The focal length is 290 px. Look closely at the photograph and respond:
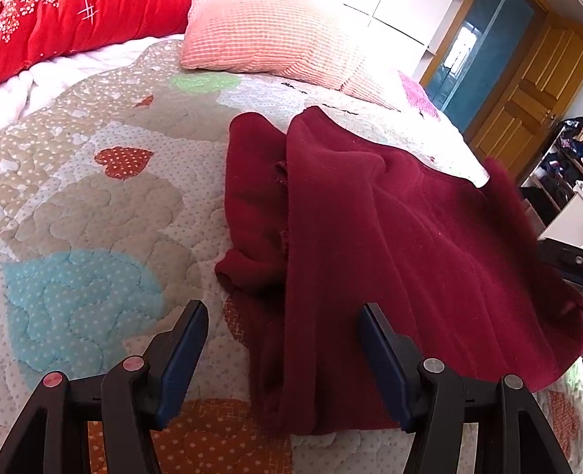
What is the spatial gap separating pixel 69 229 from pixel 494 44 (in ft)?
11.55

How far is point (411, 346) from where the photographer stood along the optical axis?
0.09 meters

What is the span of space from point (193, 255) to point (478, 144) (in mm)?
3163

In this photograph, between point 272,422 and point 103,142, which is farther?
point 103,142

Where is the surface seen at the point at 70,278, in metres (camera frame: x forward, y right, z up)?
(0.116, -0.111, -0.021)

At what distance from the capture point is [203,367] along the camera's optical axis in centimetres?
11.7

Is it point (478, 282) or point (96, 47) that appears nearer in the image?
point (478, 282)

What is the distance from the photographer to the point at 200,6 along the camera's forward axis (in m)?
0.31

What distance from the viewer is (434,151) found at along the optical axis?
1.478ft

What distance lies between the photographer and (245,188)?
0.17 meters

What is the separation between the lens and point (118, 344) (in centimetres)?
10.8

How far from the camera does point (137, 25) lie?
35.0 centimetres

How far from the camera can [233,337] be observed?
132 mm

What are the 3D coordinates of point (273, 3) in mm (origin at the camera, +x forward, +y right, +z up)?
(313, -22, 324)

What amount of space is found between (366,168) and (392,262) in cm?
7.7

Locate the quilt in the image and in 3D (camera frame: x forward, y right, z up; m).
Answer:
[62,222], at (0.133, -0.133, 0.009)

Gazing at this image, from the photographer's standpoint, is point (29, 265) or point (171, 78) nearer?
point (29, 265)

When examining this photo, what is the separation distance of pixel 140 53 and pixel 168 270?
39.3 cm
